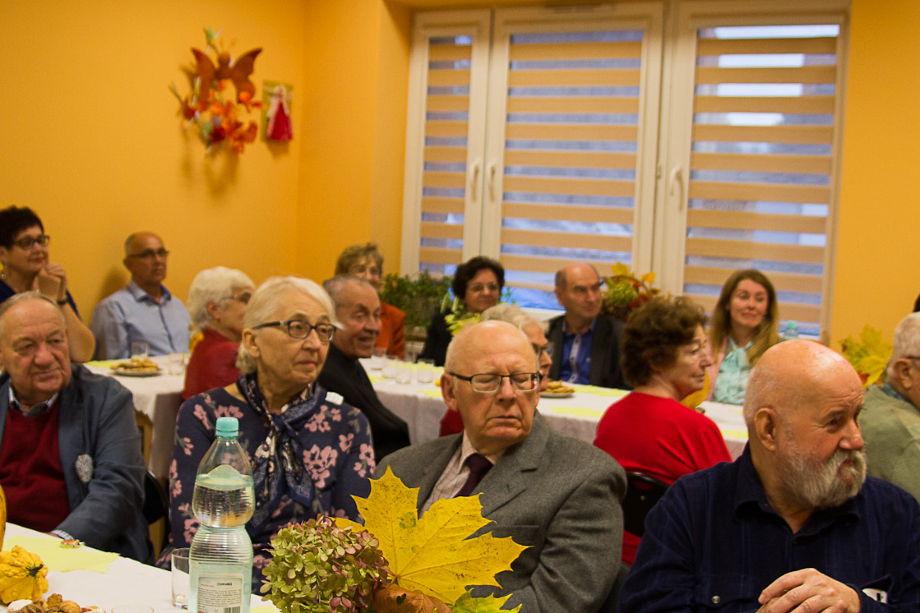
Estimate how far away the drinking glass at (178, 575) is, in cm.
210.2
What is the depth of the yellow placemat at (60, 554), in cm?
249.4
